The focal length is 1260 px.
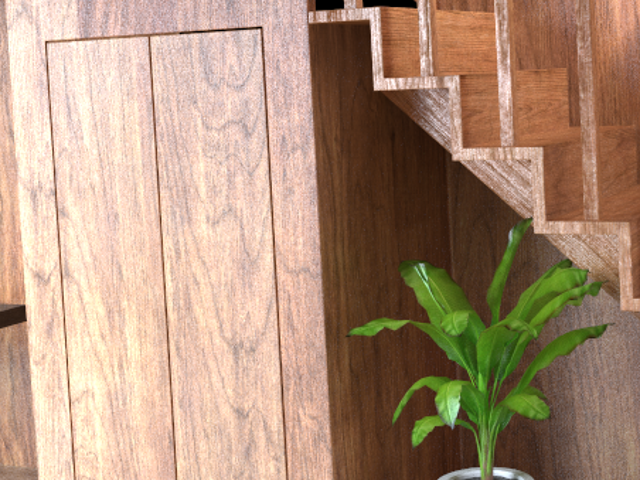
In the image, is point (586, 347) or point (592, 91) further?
point (586, 347)

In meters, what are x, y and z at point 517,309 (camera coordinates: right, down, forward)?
(0.52, 0.18, 3.29)

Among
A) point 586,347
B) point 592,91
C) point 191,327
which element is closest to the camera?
point 592,91

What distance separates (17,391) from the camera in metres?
4.93

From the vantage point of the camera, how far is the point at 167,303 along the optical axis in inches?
138

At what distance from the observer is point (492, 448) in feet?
10.6

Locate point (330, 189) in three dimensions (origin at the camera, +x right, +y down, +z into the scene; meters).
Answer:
(0.03, -0.13, 3.28)

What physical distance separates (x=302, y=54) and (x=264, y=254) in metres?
0.53

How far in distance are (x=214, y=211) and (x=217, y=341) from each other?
1.15 feet

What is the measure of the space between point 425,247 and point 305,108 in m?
0.78

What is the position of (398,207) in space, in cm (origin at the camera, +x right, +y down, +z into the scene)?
(23, -9, 363)

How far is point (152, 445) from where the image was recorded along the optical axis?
3.59 meters

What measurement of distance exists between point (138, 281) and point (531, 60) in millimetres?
1328

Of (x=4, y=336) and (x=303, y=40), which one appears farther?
(x=4, y=336)

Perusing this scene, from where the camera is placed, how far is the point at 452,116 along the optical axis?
9.85 feet

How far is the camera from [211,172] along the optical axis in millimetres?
3364

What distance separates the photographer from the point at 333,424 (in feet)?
10.9

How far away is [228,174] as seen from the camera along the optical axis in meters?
3.34

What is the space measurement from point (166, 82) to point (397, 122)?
2.21 ft

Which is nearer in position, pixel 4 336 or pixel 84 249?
pixel 84 249

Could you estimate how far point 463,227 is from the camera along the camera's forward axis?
12.9 ft

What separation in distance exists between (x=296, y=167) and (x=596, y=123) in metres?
0.79

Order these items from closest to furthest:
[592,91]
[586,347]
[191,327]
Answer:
[592,91] → [191,327] → [586,347]
